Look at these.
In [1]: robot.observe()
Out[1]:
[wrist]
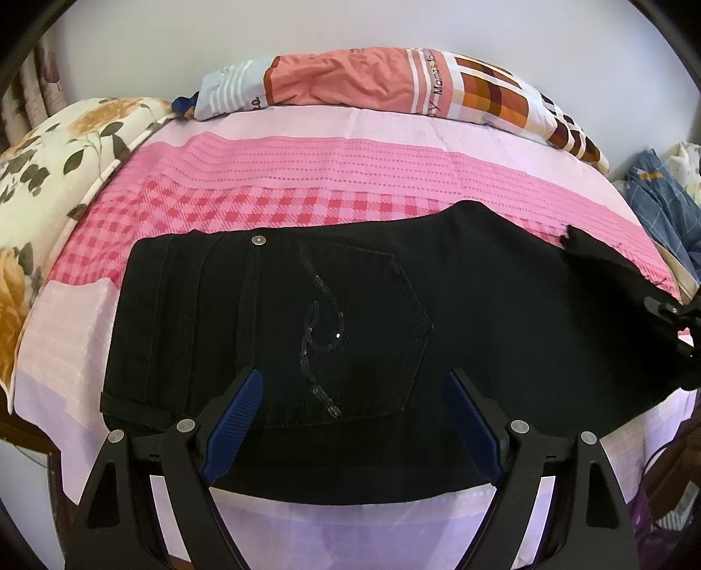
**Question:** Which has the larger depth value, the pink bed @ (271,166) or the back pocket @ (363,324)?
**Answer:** the pink bed

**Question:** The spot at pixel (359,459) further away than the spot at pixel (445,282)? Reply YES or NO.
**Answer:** NO

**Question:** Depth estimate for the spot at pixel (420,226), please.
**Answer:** 22.1 centimeters

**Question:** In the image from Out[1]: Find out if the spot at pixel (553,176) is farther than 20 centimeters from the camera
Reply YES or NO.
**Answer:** YES

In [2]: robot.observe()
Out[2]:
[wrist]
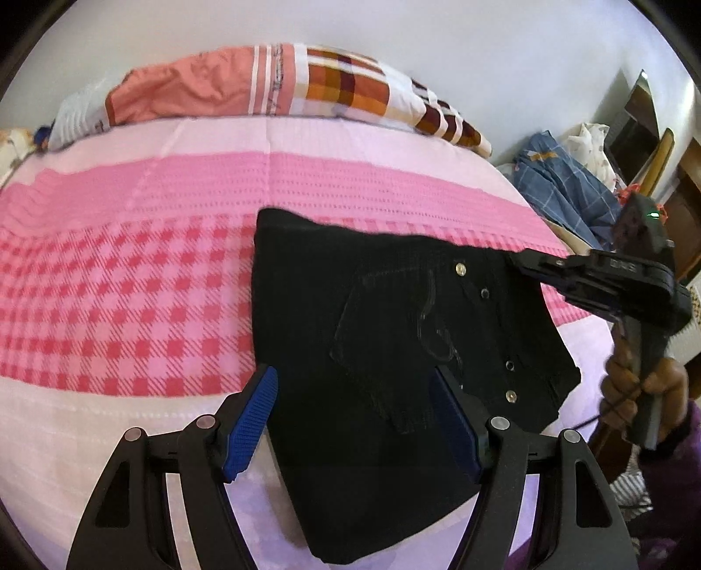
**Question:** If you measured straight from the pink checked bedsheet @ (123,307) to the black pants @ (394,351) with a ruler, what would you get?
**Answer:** 20.0 centimeters

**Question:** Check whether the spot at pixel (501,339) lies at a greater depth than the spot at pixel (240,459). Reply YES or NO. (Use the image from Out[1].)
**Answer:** YES

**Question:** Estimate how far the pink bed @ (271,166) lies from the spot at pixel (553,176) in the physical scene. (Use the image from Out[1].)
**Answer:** 47.7 centimeters

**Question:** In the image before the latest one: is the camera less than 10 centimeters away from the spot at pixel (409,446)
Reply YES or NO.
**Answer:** NO

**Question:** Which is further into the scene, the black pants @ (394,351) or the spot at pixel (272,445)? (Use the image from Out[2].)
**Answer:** the black pants @ (394,351)

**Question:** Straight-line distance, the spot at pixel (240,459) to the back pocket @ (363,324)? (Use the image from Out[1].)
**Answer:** 11.2 centimeters

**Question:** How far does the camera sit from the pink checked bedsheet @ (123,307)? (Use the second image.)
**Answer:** 14.6 centimeters

